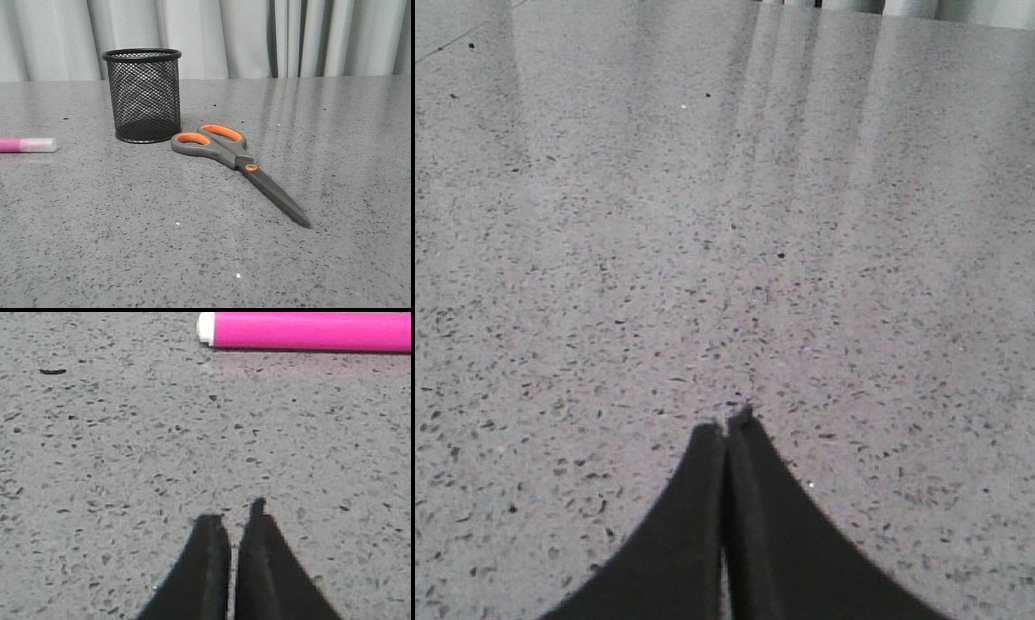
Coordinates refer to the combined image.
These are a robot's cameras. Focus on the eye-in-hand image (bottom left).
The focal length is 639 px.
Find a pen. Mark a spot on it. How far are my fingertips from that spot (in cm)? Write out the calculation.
Where the fingertips would meet: at (233, 560), depth ≈ 11.6 cm
Pen: at (364, 332), depth ≈ 25.3 cm
Ahead = object depth - fingertip depth = 25.3 - 11.6 = 13.7 cm
Right of the fingertips ≈ 5.1 cm
Down from the fingertips ≈ -5.1 cm
Distance = sqrt(ahead^2 + right^2 + down^2) = sqrt(13.7^2 + 5.1^2 + (-5.1)^2) = 15.5 cm
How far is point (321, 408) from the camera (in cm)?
22.8
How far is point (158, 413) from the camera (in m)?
0.220
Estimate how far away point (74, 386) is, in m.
0.231
